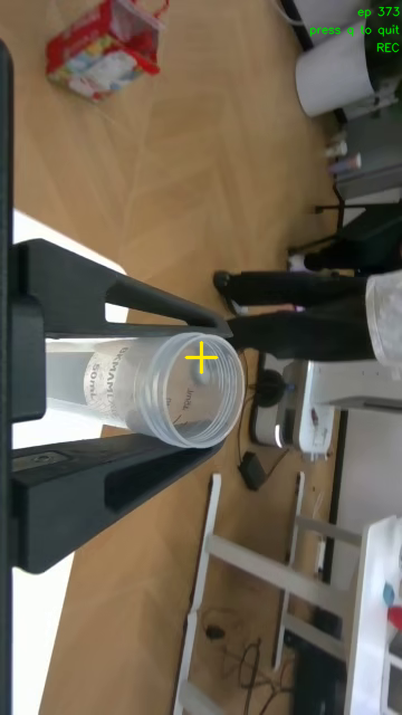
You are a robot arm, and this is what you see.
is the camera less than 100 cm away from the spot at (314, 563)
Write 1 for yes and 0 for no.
0

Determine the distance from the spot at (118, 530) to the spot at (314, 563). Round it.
198 cm

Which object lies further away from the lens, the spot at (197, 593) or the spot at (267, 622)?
the spot at (267, 622)

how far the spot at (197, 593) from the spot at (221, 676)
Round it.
59 cm

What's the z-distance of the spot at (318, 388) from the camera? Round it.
179 cm

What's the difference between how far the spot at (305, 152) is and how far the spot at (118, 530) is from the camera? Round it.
108 cm

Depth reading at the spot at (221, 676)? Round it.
177 cm

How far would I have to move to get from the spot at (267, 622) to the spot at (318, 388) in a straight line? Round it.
147 cm

